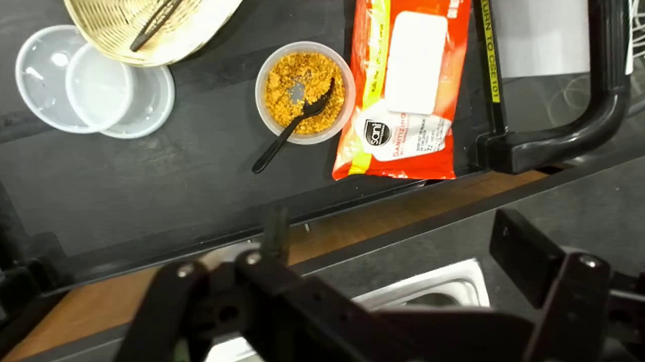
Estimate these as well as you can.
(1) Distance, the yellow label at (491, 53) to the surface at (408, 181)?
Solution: 0.200m.
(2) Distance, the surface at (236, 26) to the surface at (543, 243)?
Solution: 0.425m.
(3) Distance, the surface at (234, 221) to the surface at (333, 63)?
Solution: 0.248m.
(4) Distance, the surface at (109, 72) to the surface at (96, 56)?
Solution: 0.022m.
